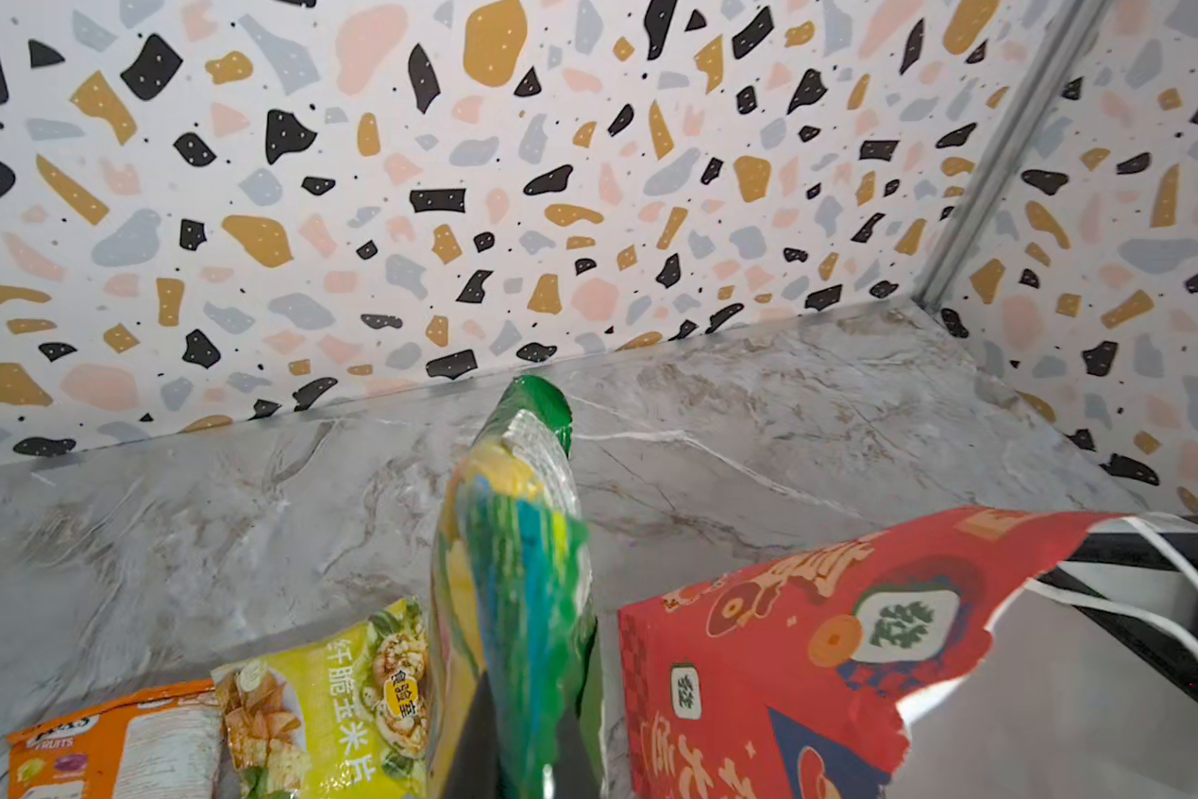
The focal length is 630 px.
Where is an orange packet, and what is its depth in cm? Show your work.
Pixel: (105, 786)
Edge pixels: (8, 783), (211, 783)
Size in the image = 211 − 8 = 203 px
Physical size ≈ 12.4 cm
Distance = focal length × physical size / size in the image = 630 × 12.4 / 203 = 38.5 cm
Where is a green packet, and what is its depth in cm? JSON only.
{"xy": [520, 559], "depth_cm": 8.5}
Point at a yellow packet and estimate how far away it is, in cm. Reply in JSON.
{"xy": [322, 724], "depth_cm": 40.3}
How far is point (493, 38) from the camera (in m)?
0.516
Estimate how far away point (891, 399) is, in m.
0.717
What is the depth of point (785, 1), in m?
0.576
